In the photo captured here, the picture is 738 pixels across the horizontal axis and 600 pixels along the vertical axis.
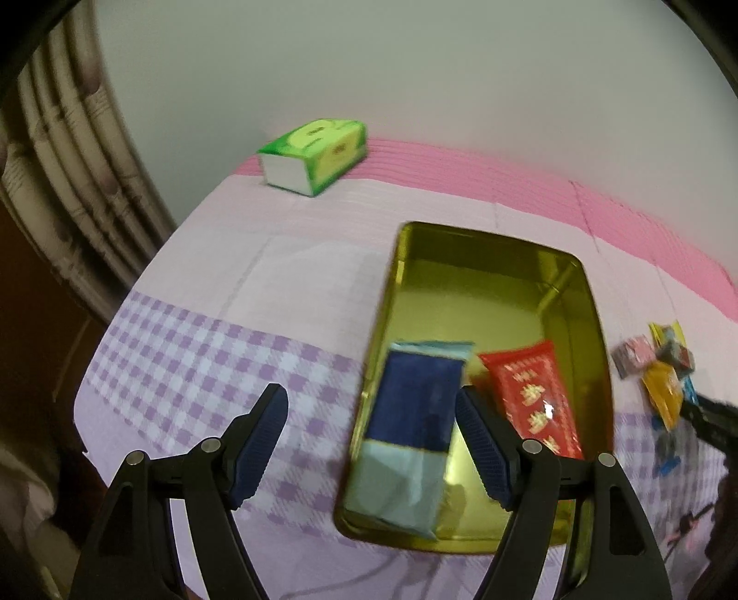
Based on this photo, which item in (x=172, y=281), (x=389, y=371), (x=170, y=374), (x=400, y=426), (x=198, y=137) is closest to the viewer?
(x=400, y=426)

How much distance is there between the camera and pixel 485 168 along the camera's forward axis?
1.226 feet

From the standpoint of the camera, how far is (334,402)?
19.9 centimetres

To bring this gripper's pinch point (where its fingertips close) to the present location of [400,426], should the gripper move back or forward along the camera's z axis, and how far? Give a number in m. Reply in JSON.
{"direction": "forward", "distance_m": 0.025}

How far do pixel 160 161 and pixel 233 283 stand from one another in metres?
0.696

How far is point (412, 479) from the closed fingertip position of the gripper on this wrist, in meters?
0.063

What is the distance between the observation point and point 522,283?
254 millimetres

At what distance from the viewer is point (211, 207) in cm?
35.0

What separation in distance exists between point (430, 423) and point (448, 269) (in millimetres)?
159

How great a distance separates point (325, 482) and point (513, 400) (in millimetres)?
137

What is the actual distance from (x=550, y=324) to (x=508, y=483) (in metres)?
0.215

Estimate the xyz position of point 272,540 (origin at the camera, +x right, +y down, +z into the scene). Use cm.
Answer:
(-6.8, 15.8, 14.2)

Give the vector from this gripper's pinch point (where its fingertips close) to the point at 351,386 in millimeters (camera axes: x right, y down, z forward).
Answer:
(-14, 20, 75)

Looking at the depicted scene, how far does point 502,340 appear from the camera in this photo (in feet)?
0.729

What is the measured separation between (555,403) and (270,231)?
12.80 inches

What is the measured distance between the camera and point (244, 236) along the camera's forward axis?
0.305m

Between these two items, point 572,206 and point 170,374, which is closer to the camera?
point 170,374

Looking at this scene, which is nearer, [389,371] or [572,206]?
[389,371]

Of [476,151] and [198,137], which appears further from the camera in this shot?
[198,137]

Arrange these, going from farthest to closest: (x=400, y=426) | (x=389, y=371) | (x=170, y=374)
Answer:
(x=170, y=374), (x=389, y=371), (x=400, y=426)

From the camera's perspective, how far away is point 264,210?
33.2 centimetres

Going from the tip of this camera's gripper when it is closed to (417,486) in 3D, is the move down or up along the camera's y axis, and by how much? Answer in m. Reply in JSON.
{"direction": "down", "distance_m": 0.061}

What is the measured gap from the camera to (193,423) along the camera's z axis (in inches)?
7.43

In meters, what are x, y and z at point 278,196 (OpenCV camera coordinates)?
(-0.124, -0.157, 0.348)

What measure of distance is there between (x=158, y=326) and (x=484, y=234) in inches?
13.20

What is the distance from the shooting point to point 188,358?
0.726 feet

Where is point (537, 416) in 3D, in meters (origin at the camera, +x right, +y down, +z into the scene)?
(0.110, 0.068, 0.155)
